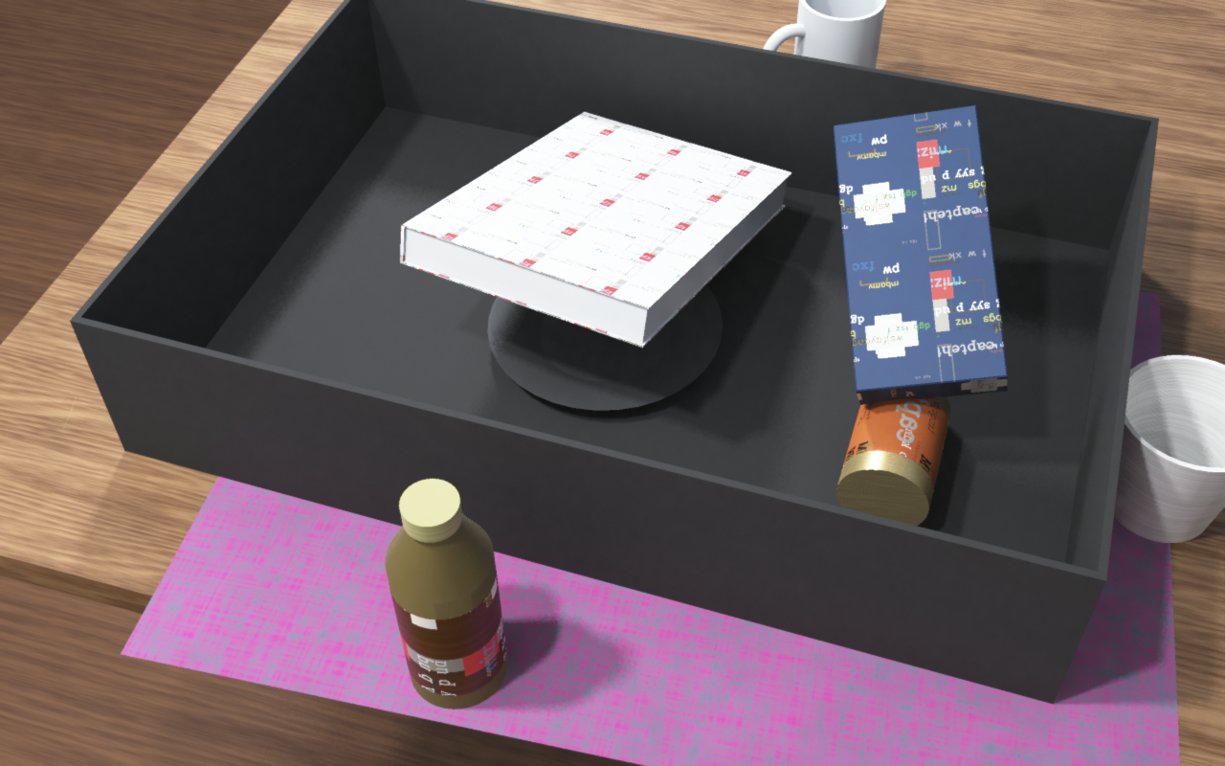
Input: Are the camera and the box at (919,258) more than 25 in apart? Return a boolean.
Output: True
Input: What's the depth of the book at (598,225) in this frame, in inches? Round it.
Output: 35 in.
Input: Which is further into the scene, point (796,44) or the bottle at (446,598)?
Output: Point (796,44).
Input: Which is farther away in this picture, point (832,134) or the cup at (1182,431)?
Output: Point (832,134).
Input: Please determine how far apart point (547,415) and the cup at (1182,431) are. Give it in inches. Round it.
Output: 16 in.
Input: From this vantage point, how far off is point (589,91), in inches? Round it.
Output: 42 in.
Input: Compute the depth of point (346,70) in camera coordinates. Give it in inches. Round it.
Output: 42 in.
Input: Guess how far point (615,608) is from the lens. Give it in inches. Round it.
Output: 32 in.
